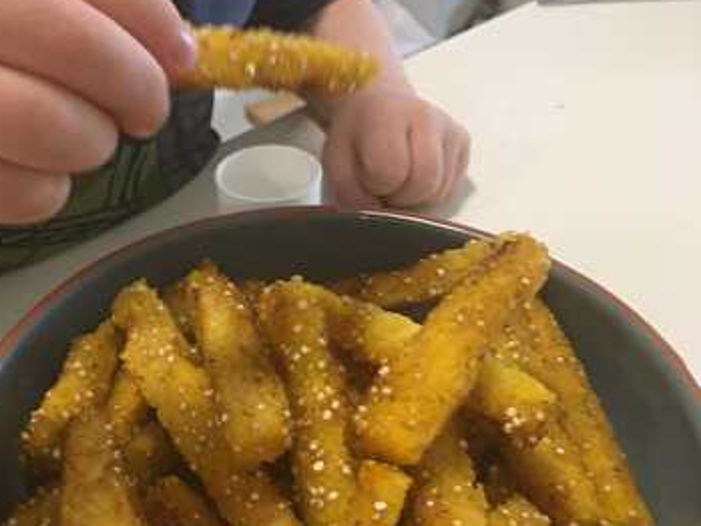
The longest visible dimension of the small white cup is 0.04m.
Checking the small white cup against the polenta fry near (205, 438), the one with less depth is the polenta fry.
